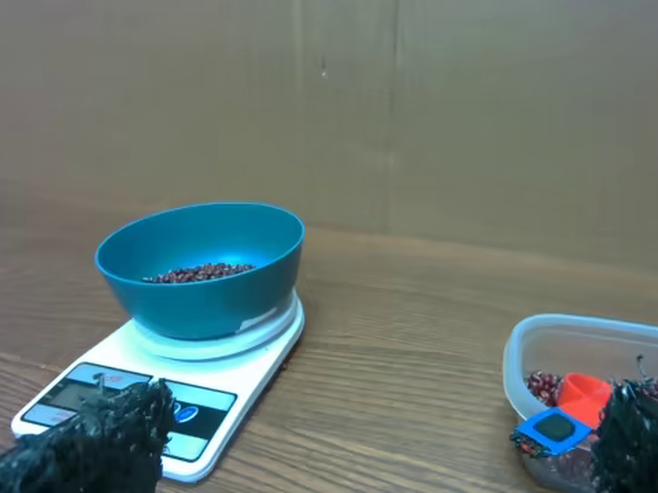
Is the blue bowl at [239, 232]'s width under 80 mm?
no
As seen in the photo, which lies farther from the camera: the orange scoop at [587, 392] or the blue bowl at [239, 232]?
the blue bowl
